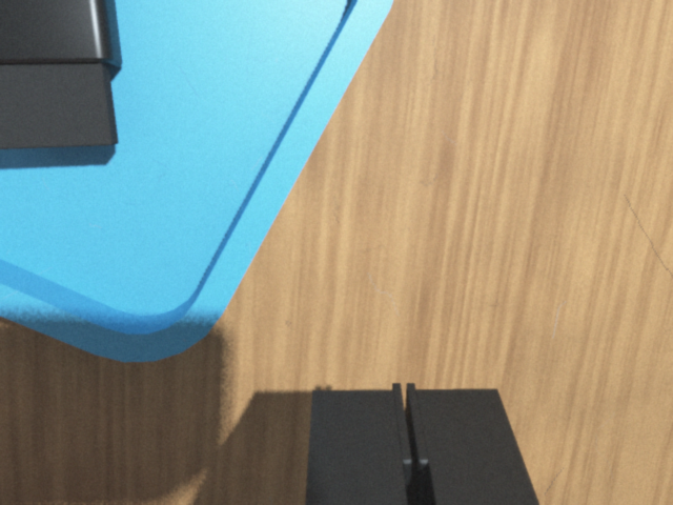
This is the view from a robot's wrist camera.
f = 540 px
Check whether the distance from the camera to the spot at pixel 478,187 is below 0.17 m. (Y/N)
Y
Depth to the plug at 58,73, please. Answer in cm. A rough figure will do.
9 cm
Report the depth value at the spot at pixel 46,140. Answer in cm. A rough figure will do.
10 cm
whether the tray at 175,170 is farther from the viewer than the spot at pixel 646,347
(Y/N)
N
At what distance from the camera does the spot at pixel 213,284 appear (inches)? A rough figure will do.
4 in
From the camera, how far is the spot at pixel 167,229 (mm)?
114 mm
